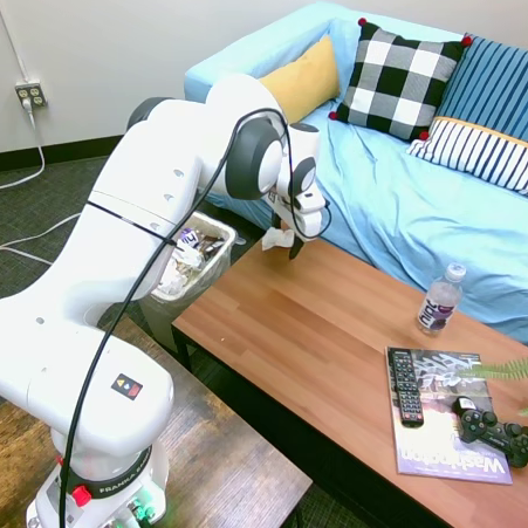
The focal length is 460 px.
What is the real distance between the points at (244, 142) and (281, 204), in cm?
60.0
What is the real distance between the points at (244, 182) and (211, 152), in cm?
5.4
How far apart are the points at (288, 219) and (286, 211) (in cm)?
2.1
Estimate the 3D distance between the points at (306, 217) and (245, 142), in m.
0.519
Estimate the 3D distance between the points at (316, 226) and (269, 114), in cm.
45.9
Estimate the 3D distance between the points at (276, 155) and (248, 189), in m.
0.055
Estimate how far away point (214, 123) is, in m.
0.568
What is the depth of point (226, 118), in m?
0.573
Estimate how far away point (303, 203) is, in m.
1.038
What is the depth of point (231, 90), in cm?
63.9
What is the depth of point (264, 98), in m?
0.639
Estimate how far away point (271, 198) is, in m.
1.186
